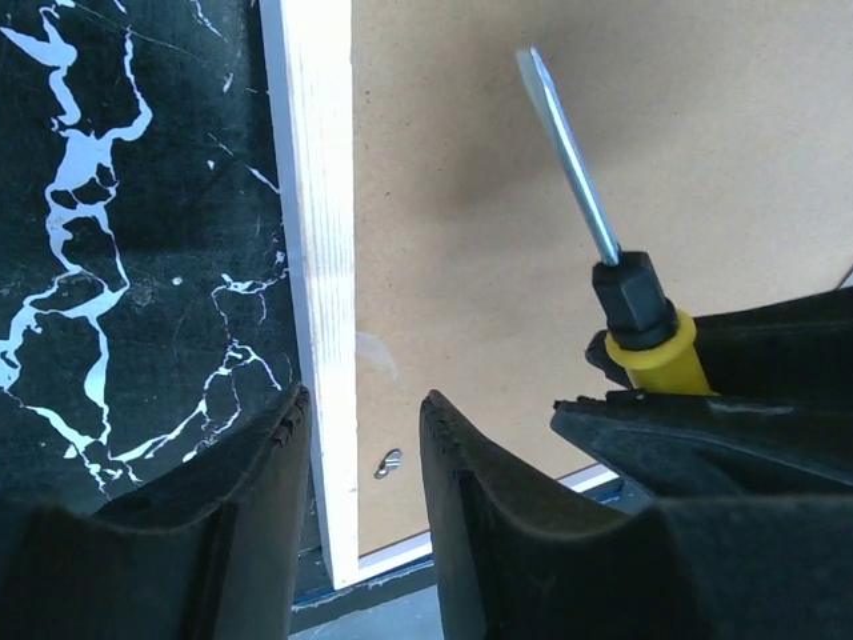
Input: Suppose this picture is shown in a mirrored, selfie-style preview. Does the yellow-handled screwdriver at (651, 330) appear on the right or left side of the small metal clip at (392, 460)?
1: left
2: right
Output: 1
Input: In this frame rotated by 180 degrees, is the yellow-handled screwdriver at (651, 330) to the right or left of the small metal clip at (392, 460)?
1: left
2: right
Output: 1
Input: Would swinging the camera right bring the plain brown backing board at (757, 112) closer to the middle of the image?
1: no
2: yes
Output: 2
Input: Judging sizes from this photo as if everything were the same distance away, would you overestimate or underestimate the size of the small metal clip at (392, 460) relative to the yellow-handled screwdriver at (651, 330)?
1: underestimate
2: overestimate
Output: 1
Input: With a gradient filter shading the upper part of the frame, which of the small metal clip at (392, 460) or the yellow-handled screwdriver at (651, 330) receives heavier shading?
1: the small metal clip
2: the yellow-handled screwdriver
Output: 2
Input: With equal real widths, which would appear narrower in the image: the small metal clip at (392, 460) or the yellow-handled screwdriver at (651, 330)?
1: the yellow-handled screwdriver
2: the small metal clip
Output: 2
